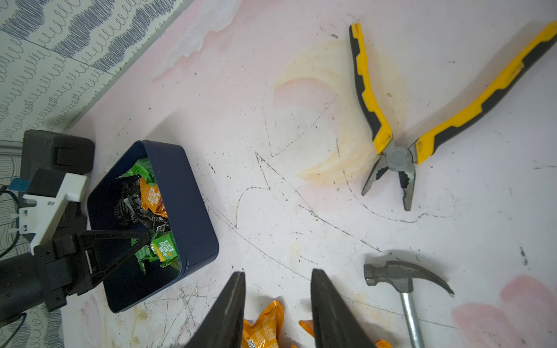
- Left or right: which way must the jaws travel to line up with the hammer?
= right
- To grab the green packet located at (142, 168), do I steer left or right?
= left
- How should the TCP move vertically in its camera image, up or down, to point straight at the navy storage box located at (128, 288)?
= down
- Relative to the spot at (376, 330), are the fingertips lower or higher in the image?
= higher
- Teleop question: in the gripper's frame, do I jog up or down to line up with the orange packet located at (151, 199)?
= down
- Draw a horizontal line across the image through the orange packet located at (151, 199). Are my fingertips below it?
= yes
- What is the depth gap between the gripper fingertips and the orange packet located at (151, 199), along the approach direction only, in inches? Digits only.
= 6.4
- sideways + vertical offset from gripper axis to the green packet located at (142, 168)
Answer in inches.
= left by 7.5, down by 1.3
